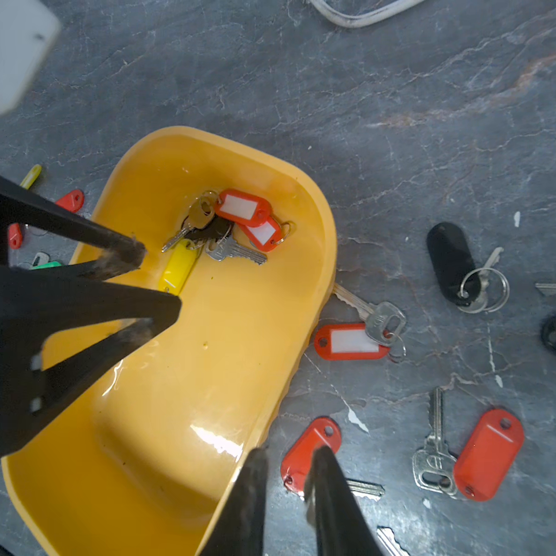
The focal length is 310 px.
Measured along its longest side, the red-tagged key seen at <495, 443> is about 0.049 meters.
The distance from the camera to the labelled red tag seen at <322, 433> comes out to 0.203 meters.
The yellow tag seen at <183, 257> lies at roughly 0.251 meters from the camera.
